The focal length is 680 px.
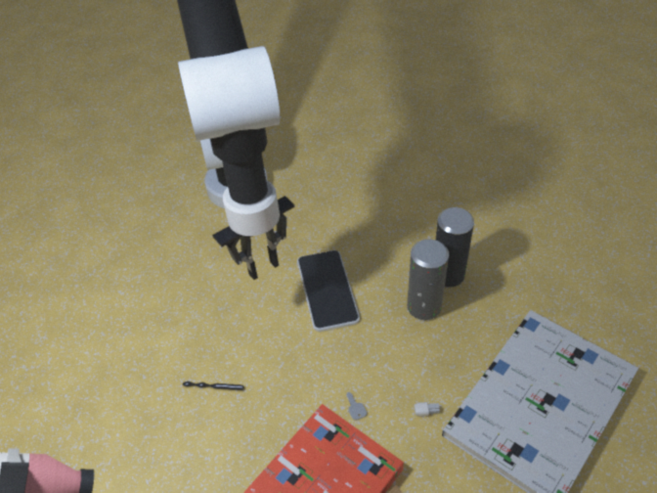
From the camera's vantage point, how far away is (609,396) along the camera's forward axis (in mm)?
925

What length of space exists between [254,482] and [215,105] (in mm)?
471

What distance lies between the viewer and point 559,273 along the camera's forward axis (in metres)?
1.090

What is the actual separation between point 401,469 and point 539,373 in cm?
24.1

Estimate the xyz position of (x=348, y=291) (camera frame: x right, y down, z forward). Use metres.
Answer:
(0.032, 0.070, 1.074)

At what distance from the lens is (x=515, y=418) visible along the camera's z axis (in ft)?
2.986

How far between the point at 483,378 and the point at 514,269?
224 millimetres

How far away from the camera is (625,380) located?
36.99 inches

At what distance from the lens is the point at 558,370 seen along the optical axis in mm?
955

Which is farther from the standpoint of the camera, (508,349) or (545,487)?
(508,349)

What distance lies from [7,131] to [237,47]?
0.862 meters

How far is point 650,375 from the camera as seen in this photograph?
963 mm

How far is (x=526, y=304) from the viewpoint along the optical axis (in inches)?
41.43

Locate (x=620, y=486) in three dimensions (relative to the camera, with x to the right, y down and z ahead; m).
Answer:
(0.369, 0.303, 0.862)

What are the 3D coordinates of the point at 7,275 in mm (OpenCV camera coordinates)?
(-533, 48, 1136)

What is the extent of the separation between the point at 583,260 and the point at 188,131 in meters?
0.782

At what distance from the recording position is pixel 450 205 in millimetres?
1198

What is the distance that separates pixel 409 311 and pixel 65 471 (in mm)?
541

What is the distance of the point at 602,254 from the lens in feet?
3.645
